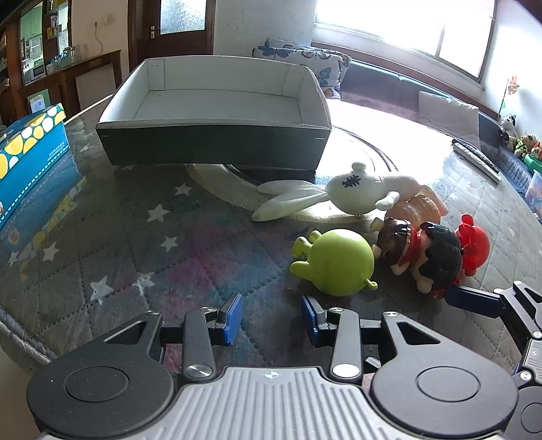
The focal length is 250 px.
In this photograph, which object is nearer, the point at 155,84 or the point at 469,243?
the point at 469,243

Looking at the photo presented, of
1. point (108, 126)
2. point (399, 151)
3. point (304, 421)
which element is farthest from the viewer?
point (399, 151)

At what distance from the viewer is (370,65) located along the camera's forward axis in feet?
5.152

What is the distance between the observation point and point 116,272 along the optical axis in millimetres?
179

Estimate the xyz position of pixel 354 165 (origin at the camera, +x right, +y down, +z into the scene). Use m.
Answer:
(0.081, -0.071, 0.237)

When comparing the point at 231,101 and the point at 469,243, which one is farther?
the point at 231,101

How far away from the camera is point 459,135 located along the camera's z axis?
1.498 meters

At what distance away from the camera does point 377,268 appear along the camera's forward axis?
214mm

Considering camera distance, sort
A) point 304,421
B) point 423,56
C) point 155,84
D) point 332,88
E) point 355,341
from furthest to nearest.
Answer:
1. point 423,56
2. point 332,88
3. point 155,84
4. point 355,341
5. point 304,421

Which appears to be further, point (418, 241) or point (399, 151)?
point (399, 151)

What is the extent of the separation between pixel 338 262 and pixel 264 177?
170 millimetres

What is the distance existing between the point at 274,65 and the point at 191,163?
221 mm

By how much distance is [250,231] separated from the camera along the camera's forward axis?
228mm

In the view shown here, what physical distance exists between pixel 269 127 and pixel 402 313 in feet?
0.732

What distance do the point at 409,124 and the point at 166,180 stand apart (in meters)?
0.624

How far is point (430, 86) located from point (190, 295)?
2.383 m

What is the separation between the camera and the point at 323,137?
0.273 meters

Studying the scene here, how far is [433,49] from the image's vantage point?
178.4cm

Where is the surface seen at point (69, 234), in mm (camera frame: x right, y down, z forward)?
(-213, -2, 199)

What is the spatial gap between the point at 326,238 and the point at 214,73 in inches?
13.84

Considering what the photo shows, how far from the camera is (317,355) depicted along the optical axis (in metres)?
0.157

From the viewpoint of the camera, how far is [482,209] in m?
0.328

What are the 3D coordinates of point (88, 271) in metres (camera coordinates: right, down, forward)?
(-0.162, 0.031, 0.175)
